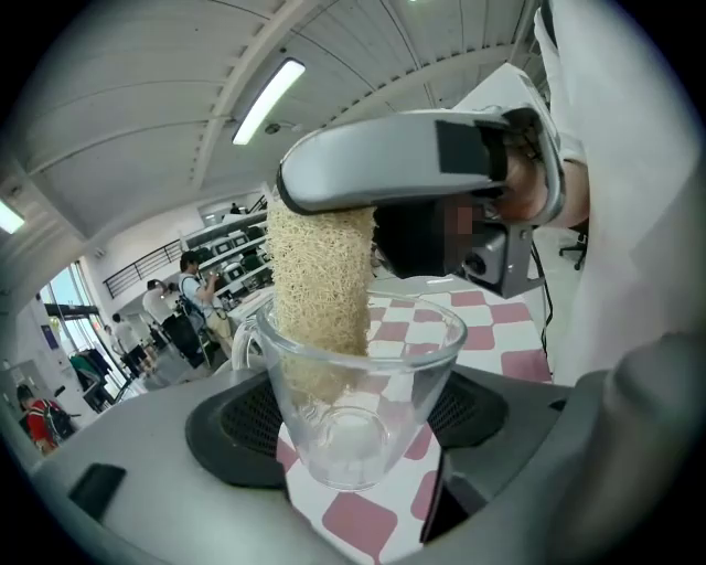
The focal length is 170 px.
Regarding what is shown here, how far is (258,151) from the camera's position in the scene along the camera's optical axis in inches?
86.89

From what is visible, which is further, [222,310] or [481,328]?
[222,310]

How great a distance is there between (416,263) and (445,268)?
0.027 meters

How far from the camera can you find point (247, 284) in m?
2.903

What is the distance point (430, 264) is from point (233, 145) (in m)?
3.139

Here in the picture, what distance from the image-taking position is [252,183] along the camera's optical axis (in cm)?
281.8

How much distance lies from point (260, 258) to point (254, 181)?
6.035ft

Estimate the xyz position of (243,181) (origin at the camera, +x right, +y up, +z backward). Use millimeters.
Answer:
(-2222, 2005, -2671)

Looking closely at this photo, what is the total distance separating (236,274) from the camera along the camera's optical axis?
2.158 meters

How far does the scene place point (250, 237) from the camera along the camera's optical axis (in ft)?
7.880

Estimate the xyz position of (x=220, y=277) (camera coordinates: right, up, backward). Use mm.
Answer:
(-1884, 56, -1967)

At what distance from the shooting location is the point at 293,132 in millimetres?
2170

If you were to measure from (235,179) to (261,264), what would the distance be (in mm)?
1905

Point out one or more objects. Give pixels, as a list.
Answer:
- beige loofah scrubber [321,291]
- clear glass cup [355,388]

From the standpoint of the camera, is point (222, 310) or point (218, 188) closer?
point (222, 310)

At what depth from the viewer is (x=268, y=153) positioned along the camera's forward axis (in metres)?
2.423

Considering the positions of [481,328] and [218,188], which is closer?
[481,328]

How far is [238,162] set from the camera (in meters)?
2.186
